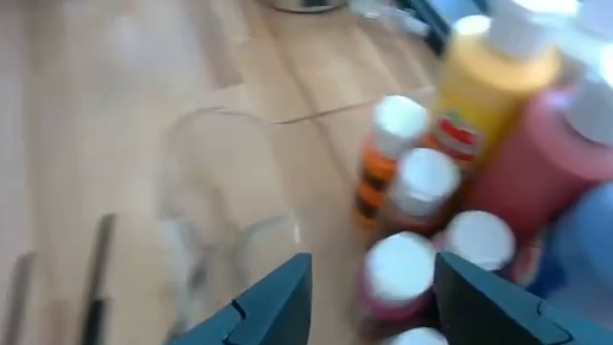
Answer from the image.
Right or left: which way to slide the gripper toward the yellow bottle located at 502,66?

right

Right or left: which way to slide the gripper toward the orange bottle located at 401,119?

right

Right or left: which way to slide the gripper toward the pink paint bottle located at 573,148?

right

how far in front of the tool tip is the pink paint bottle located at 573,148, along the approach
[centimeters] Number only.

4.7

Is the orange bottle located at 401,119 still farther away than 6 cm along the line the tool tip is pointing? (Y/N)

Y

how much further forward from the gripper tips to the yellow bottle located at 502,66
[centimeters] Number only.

7.7

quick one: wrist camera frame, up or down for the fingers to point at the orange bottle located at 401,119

up

